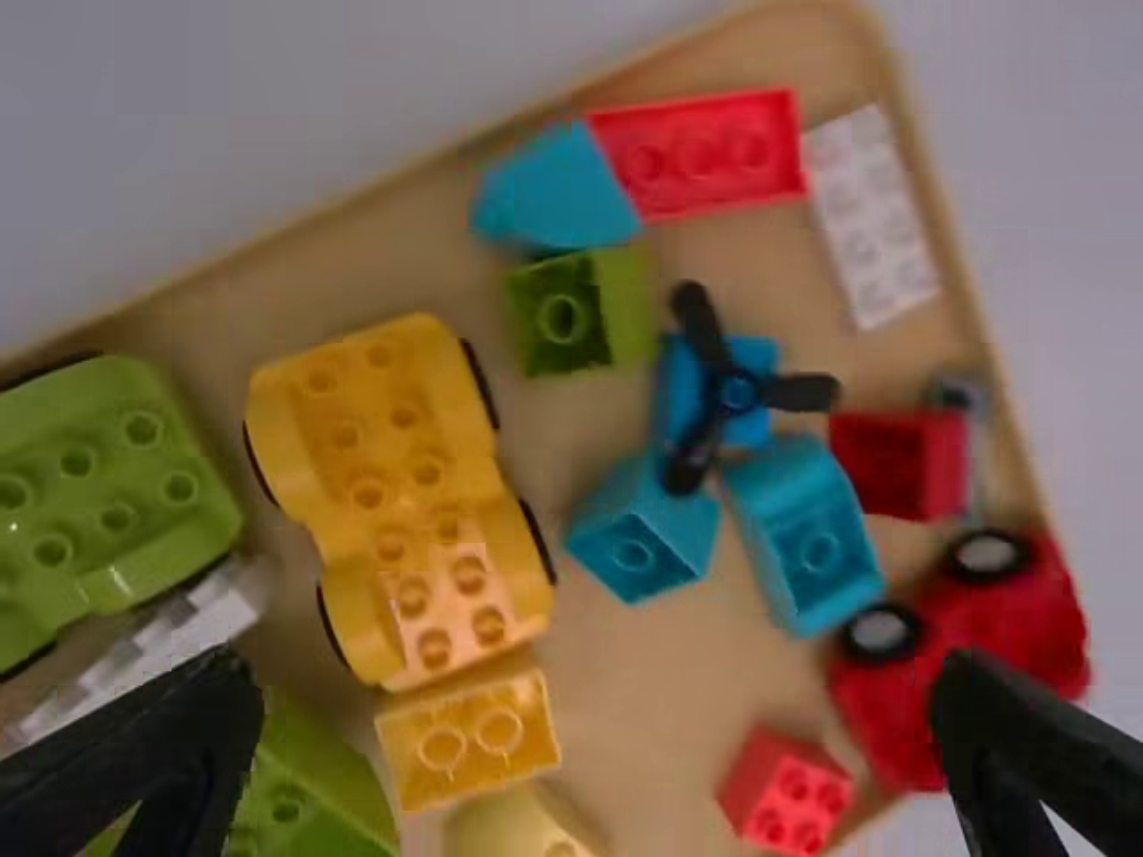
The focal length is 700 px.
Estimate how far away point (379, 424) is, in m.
0.18
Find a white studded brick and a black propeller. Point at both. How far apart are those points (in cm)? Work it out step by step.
White studded brick: pixel (874, 215), depth: about 22.4 cm
Black propeller: pixel (713, 399), depth: about 20.1 cm
Difference in the image plane: about 8.3 cm
Depth difference = 22.4 - 20.1 = 2.3 cm
Total distance = sqrt(difference in the image plane^2 + depth difference^2) = sqrt(8.3^2 + 2.3^2) = 8.6 cm
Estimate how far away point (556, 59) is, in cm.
20.2
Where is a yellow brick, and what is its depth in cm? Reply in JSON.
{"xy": [468, 747], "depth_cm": 19.9}
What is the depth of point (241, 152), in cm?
18.7
